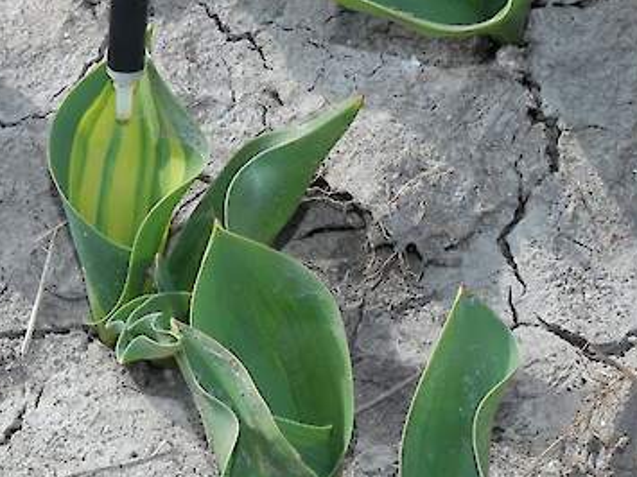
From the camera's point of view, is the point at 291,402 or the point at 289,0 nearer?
the point at 291,402

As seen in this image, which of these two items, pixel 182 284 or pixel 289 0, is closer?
pixel 182 284

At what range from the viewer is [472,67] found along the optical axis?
2.63 meters

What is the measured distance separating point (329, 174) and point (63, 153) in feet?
1.31

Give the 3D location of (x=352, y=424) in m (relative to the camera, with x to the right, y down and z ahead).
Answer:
(0.03, 0.19, 2.13)

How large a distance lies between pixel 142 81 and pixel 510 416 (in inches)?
21.9

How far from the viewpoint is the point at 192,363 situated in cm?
203

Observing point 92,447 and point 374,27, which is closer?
point 92,447

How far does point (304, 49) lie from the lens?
2645 mm

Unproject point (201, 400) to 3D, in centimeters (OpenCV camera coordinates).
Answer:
(-11, 16, 203)

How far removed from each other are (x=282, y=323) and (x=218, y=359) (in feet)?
0.53

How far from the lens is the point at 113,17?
2.09 meters

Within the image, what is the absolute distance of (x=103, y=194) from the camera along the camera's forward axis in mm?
2266

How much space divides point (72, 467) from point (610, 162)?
30.3 inches

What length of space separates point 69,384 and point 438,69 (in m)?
0.66

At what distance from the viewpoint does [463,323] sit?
6.52 feet

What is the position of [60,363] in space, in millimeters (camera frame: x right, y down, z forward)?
(-293, 142, 2326)

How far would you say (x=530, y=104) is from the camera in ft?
8.50

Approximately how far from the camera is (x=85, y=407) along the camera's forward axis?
229 centimetres

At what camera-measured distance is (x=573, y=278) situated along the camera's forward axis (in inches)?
96.0

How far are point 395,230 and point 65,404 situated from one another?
17.7 inches
